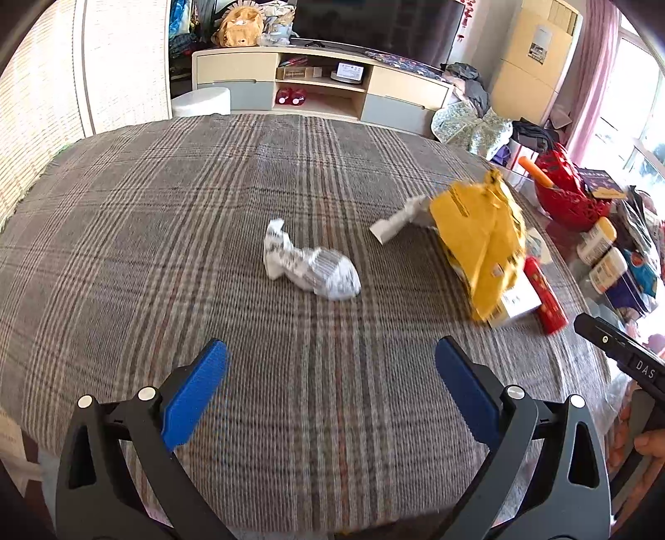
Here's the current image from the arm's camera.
The z-distance from the camera to pixel [189, 100] is 87.6 centimeters.
From the viewpoint of this photo, pixel [138, 266] is 16.8 centimeters away.
Pixel [331, 283] appears at a camera distance of 17.3 centimeters.
